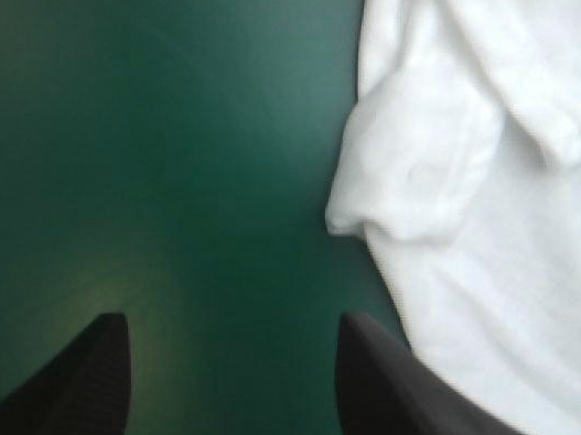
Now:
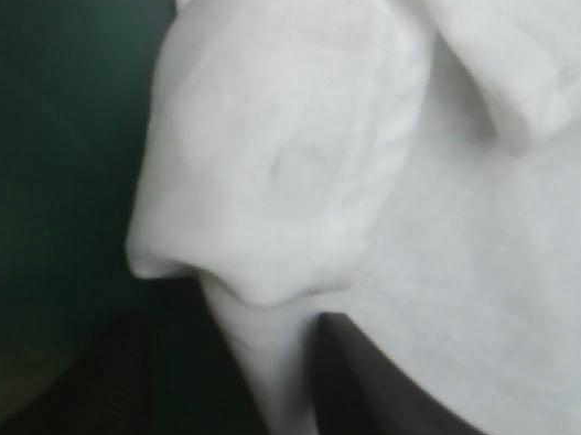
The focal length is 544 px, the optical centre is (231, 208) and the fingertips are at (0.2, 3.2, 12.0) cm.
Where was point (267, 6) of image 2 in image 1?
[409, 98]
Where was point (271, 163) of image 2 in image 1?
[408, 172]
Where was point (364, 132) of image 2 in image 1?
[461, 158]
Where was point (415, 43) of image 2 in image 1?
[492, 113]
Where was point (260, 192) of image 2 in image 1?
[401, 186]
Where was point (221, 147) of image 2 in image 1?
[382, 164]
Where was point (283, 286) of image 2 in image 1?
[411, 231]
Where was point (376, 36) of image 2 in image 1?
[469, 110]
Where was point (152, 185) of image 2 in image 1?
[345, 181]
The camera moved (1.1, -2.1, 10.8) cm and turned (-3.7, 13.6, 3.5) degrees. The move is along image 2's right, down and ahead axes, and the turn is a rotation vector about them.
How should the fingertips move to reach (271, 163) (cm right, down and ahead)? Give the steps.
Same point in image 1: (408, 172)
Lens distortion: small
Corrected for the turn = (408, 172) rotated by (3.7, -13.6, -3.5) degrees = (270, 132)
Parallax in y = 132 − 163 = -31 px
Pixels from centre = 132 − 208 = -76 px
Depth = (focal length × move down − pixels from centre × move ahead) / parallax = (544 × (-2.1) − (-76) × 10.8) / (-31) = (-1142.4 − (-820.8)) / (-31) = -321.6 / (-31) = 10.4 cm
Right of the camera = (x − centre x) × depth / focal length = (271 − 231) × 10.4 / 544 = 0.8 cm
Down from the camera = (y − centre y) × depth / focal length = (163 − 208) × 10.4 / 544 = -0.9 cm
From the fingertips = (right, down, depth) − fingertips = (0.8, -0.9, 10.4) − (0.2, 3.2, 12.0) = (0.6, -4.1, -1.6) cm
Between the fingers? no
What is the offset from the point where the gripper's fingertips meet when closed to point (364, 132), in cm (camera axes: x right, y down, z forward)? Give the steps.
Same point in image 1: (461, 158)
Lens distortion: too large to triangulate
Depth ≈ 10.8 cm
Right of the camera = (x − centre x) × depth / focal length = (364 − 231) × 10.8 / 544 = 2.6 cm
Down from the camera = (y − centre y) × depth / focal length = (132 − 208) × 10.8 / 544 = -1.5 cm
From the fingertips = (right, down, depth) − fingertips = (2.6, -1.5, 10.8) − (0.2, 3.2, 12.0) = (2.4, -4.7, -1.2) cm
Between the fingers? no
